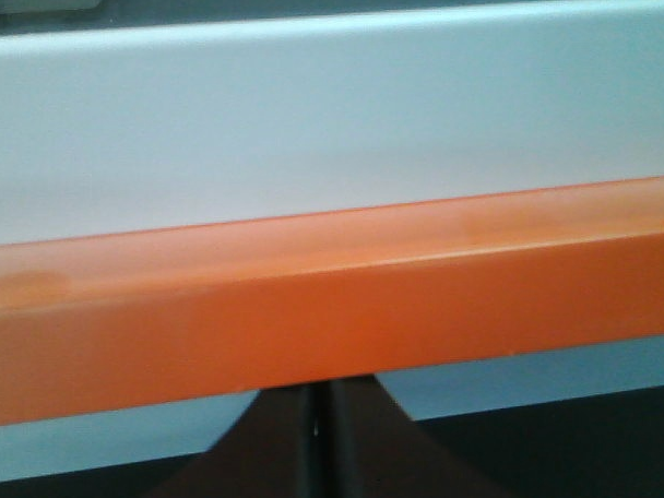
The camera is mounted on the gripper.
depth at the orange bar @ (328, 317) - 9 cm
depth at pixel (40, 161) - 10 cm
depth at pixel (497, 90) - 11 cm
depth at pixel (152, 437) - 19 cm
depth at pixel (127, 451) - 19 cm
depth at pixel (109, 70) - 10 cm
